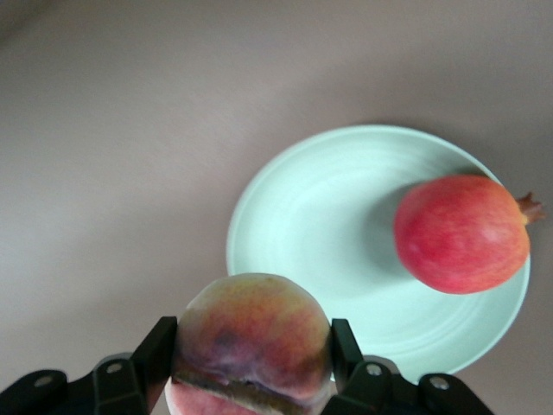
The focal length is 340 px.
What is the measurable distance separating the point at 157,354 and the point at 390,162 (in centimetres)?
20.3

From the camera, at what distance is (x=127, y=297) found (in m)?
0.36

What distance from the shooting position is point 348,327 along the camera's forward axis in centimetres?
14.1

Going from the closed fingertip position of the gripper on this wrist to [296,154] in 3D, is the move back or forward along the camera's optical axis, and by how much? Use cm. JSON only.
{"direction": "forward", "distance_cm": 8.9}

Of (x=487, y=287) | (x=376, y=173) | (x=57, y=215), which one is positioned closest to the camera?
(x=487, y=287)

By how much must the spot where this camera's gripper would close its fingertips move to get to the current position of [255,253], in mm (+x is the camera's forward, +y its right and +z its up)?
(128, -10, 21)

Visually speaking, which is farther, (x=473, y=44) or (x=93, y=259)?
(x=93, y=259)

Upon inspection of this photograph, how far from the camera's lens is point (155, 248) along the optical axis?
1.088 feet

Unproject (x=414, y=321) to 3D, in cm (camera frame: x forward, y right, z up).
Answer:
(28.9, 11.8, -9.8)

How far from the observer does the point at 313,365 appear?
12.0 cm

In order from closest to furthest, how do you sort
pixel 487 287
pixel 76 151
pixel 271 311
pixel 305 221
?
pixel 271 311 → pixel 487 287 → pixel 305 221 → pixel 76 151

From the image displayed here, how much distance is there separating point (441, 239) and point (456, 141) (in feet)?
0.30

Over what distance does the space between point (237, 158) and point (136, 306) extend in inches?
8.02

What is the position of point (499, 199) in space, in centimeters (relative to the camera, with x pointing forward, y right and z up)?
(19.6, 13.1, 0.6)

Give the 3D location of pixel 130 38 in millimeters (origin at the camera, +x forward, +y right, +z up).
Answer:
(275, -123, 141)

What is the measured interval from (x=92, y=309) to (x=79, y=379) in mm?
307

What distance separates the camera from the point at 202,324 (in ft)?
0.41

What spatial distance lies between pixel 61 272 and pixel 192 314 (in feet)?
1.03

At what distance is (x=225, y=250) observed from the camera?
1.035ft

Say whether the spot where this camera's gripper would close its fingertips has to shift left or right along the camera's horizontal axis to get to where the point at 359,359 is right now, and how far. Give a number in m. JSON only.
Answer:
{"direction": "right", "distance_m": 0.039}

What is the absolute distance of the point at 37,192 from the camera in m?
0.34

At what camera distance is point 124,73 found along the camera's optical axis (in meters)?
0.28

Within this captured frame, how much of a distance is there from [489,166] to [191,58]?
245 millimetres

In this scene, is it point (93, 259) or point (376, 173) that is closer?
point (376, 173)

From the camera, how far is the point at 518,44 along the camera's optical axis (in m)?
0.22

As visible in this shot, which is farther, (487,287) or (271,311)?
(487,287)

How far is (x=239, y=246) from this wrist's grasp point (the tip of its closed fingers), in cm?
12.7
